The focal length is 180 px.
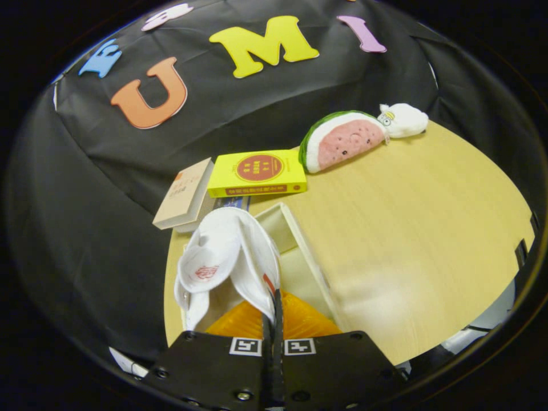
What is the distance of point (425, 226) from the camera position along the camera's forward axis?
0.280m

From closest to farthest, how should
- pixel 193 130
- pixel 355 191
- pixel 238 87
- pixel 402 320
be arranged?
pixel 402 320 → pixel 355 191 → pixel 238 87 → pixel 193 130

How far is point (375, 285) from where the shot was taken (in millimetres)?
252

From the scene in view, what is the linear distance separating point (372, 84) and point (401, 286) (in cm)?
87.9

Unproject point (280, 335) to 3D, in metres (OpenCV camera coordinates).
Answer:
(0.003, 0.080, 0.075)

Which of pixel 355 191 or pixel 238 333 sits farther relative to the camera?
pixel 355 191

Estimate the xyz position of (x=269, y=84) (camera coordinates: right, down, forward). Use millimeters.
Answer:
(-22, -509, 529)

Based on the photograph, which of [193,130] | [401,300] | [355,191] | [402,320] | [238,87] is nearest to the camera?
[402,320]

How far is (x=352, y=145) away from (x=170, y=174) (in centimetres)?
70.6

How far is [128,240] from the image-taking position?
1.959 ft

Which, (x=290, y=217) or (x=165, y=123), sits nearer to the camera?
(x=290, y=217)

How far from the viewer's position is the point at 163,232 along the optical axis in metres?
0.803

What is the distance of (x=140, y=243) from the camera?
2.134 ft

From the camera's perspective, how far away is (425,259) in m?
0.236

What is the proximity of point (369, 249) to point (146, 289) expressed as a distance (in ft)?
2.823

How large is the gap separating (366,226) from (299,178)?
0.703 ft

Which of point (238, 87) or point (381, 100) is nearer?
point (238, 87)

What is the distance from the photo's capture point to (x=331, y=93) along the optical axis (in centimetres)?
58.2

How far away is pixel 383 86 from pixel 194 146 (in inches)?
35.76

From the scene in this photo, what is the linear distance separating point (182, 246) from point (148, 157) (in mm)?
465

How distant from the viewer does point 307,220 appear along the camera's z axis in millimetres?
415

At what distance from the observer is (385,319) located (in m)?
0.198

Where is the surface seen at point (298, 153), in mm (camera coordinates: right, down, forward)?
(72, -181, 533)
